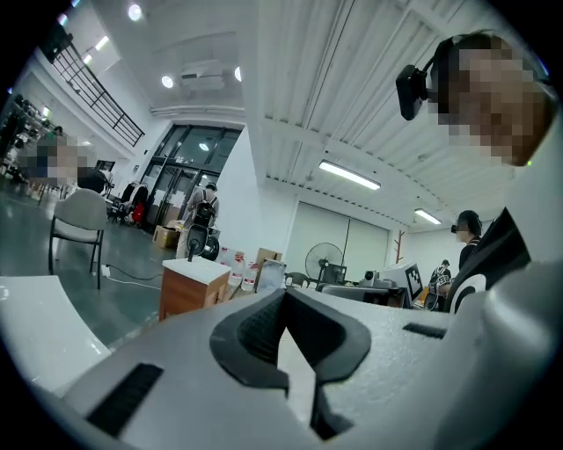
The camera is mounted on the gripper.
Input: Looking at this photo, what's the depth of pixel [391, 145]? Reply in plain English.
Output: Its depth is about 1.51 metres.
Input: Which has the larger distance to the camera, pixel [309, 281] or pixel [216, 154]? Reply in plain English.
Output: pixel [216, 154]
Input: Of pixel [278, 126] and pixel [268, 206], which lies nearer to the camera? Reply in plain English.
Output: Pixel [278, 126], I think.
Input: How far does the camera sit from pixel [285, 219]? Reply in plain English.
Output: About 3.67 metres.
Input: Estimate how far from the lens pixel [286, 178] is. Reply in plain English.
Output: 3.53 metres.
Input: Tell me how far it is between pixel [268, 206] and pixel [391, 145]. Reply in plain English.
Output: Looks like 3.04 metres.
